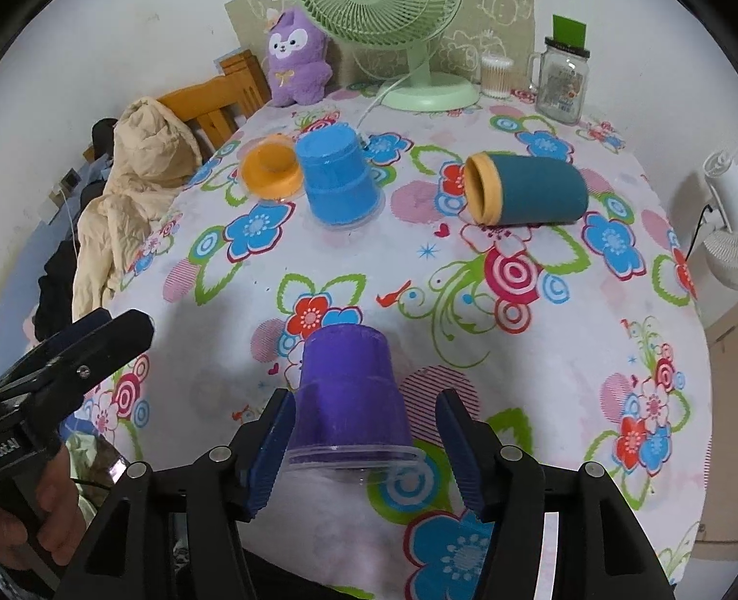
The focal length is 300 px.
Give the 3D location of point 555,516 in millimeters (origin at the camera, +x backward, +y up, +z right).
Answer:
(-126, -137, 122)

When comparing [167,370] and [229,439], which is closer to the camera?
[229,439]

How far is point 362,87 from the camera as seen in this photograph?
485 millimetres

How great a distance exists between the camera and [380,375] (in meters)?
0.15

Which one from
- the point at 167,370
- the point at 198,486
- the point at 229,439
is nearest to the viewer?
the point at 198,486

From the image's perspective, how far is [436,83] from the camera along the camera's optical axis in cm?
39.8

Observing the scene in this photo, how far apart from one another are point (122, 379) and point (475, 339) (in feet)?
1.16

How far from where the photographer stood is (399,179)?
0.30m

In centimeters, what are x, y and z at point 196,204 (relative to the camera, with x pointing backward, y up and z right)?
(-36.6, 14.3, -24.9)

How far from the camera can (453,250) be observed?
0.24 metres

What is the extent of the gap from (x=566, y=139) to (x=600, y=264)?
0.24 metres

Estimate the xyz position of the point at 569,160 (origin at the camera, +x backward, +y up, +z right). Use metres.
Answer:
(-0.288, 0.183, 0.255)

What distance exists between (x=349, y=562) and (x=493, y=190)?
284mm

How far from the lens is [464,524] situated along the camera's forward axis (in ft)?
0.45

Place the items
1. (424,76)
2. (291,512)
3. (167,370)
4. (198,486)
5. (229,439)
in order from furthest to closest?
(424,76) > (167,370) > (229,439) > (291,512) > (198,486)

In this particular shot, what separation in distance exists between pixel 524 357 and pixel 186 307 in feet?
1.01

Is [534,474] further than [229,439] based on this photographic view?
No

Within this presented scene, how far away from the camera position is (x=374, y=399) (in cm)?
13.3

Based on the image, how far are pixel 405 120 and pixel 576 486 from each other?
449 mm

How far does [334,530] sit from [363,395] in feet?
0.35

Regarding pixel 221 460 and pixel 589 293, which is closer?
pixel 221 460

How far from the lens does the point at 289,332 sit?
0.23 m

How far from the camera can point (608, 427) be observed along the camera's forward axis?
146 mm
